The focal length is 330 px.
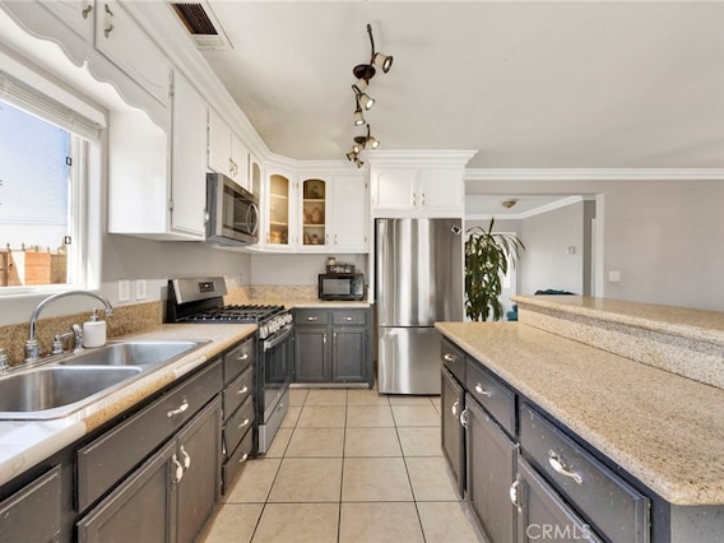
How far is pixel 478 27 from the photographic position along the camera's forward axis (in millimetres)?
1616

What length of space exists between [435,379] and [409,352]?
363 millimetres

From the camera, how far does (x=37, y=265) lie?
4.56 feet

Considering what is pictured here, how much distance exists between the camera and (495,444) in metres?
1.28

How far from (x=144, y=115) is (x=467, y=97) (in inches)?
76.9

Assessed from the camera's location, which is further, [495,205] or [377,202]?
[495,205]

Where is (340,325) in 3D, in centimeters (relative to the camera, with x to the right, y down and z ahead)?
(-22, 55, 337)

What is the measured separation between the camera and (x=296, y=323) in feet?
10.9

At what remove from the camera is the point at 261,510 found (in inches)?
67.6

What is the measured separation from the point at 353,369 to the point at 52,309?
2488 mm

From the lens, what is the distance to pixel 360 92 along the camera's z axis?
1.83m

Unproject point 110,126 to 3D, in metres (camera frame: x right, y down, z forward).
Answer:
(-1.24, -0.71, 1.61)

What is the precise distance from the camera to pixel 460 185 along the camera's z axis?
10.9ft

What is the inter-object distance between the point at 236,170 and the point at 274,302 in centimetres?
159

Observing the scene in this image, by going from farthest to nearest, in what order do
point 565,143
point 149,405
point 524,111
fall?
point 565,143, point 524,111, point 149,405

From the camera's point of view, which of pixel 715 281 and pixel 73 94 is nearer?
pixel 73 94

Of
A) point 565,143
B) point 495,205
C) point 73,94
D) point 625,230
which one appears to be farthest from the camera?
point 495,205

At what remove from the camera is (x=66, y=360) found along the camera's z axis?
50.0 inches

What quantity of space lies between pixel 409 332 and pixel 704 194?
3.95m

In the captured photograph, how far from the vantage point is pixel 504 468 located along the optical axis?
121 cm

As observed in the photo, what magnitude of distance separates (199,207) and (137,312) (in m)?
0.69

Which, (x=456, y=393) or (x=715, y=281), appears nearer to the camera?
(x=456, y=393)

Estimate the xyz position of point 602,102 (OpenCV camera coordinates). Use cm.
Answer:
(169, -119, 234)
